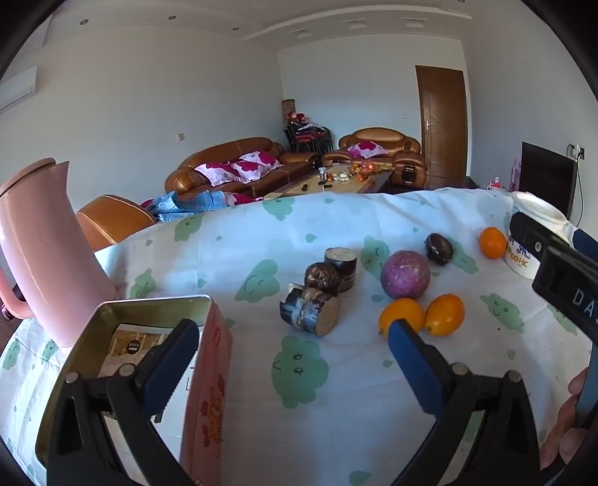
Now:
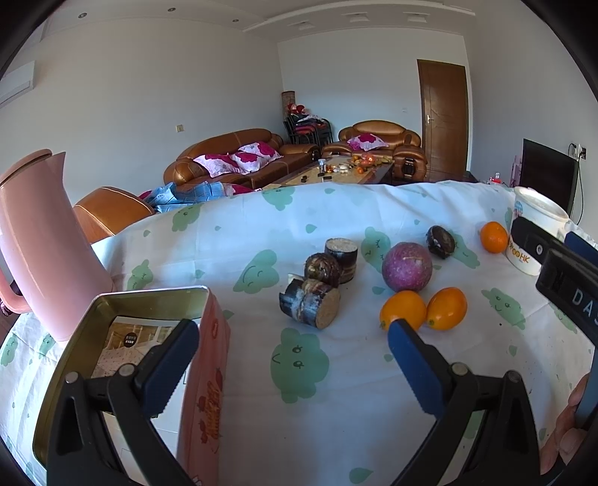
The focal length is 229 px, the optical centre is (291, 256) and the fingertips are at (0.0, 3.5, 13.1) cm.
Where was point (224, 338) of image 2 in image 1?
[226, 345]
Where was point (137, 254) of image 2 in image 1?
[140, 263]
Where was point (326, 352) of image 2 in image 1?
[326, 359]
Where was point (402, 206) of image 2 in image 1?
[400, 214]
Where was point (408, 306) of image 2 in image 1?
[407, 312]
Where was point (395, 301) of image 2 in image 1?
[393, 308]
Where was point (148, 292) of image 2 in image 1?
[151, 301]
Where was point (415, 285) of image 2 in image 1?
[413, 292]
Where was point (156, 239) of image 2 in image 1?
[158, 249]
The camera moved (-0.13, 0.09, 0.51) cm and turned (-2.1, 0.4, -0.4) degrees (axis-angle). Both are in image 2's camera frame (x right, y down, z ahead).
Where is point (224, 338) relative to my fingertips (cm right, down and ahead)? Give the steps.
Same point in image 1: (226, 345)
Lens distortion: small
Without the rotation = (226, 345) rotated by (2.1, -0.4, 0.4) degrees = (225, 335)
Shift in y = 335 - 338 = -3 px, too small to triangulate
Depth by eye ~ 17.5 cm
Right of the camera ~ -5.5 cm
Down from the camera ~ 6.8 cm
Offset = (right, down, depth) - fingertips = (-5.5, 6.8, 17.5) - (0.0, 3.5, 13.1) = (-5.5, 3.3, 4.4) cm
Would closing now pinch that exact spot? no
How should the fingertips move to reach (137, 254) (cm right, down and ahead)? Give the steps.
Same point in image 1: (140, 263)
Lens distortion: too large to triangulate
Depth by eye ~ 27.8 cm
Right of the camera ~ -22.3 cm
Down from the camera ~ -0.2 cm
Offset = (right, down, depth) - fingertips = (-22.3, -0.2, 27.8) - (0.0, 3.5, 13.1) = (-22.3, -3.7, 14.7) cm
Would closing now pinch that exact spot? no
